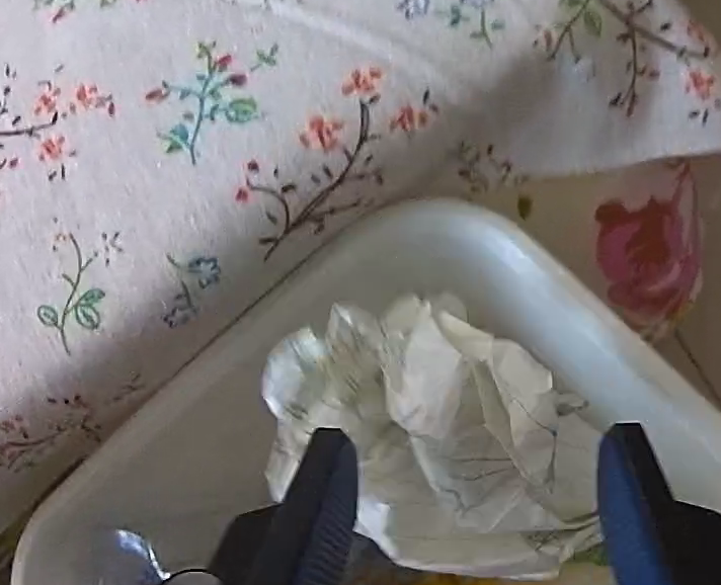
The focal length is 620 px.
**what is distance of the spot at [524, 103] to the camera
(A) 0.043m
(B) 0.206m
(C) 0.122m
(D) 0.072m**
B

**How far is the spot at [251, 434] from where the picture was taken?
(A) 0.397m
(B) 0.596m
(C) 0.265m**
C

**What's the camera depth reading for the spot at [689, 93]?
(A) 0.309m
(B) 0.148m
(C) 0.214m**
C

